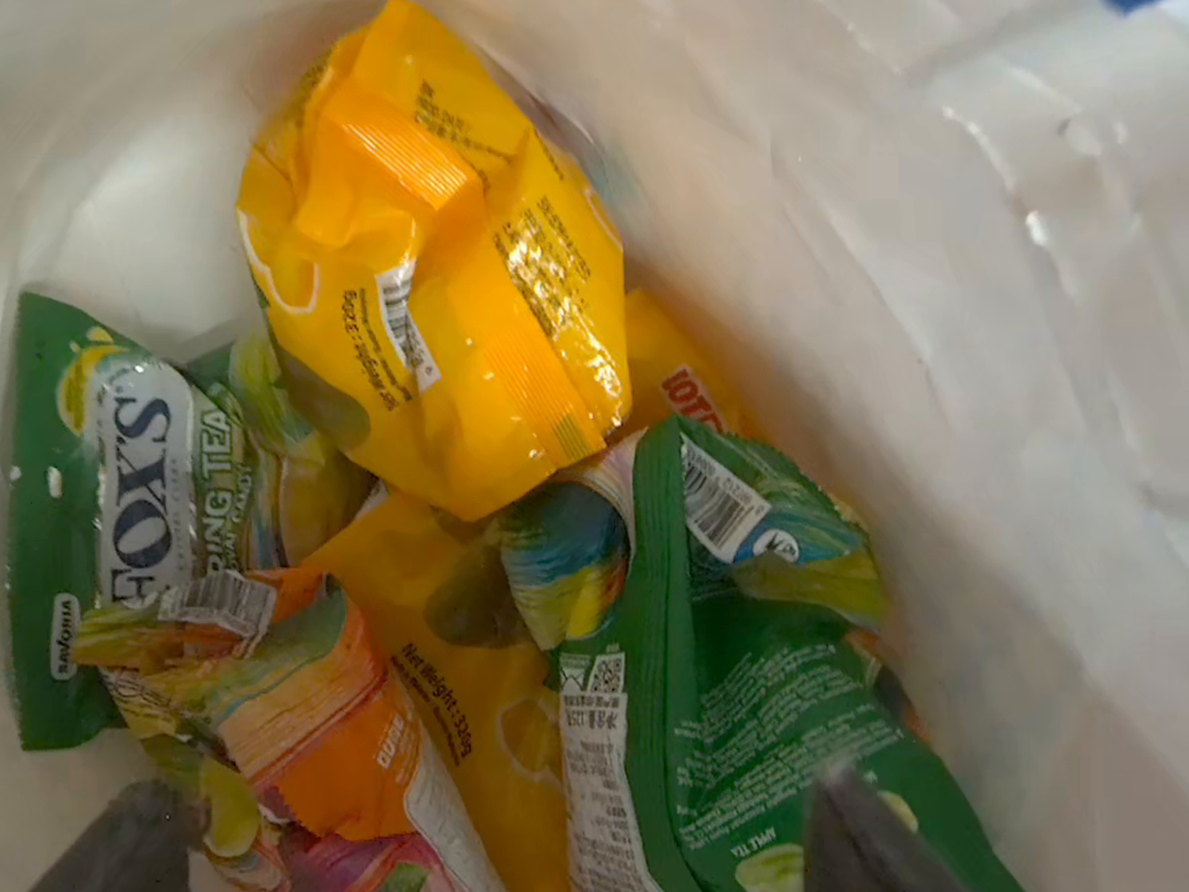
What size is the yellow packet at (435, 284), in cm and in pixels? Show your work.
Real size ≈ 12.4 cm
Opposite edges: (278, 115), (591, 452)
Apparent size = sqrt((591 - 278)^2 + (452 - 115)^2) = 460 px
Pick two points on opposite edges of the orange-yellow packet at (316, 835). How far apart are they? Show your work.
Real size ≈ 6.4 cm
Opposite edges: (241, 886), (432, 758)
Apparent size = sqrt((432 - 241)^2 + (886 - 758)^2) = 230 px
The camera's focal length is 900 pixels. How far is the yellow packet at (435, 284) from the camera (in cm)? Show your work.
Depth = focal length * real size / apparent size = 900 * 12.4 / 460 = 24.3 cm
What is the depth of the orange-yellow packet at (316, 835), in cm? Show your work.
Depth = focal length * real size / apparent size = 900 * 6.4 / 230 = 25.0 cm
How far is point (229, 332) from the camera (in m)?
0.334
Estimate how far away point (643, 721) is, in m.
0.222
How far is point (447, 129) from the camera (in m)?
0.244
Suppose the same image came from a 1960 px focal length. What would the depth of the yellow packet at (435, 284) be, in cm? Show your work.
Depth = focal length * real size / apparent size = 1960 * 12.4 / 460 = 52.8 cm
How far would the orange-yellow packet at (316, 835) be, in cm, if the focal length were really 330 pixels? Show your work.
Depth = focal length * real size / apparent size = 330 * 6.4 / 230 = 9.2 cm
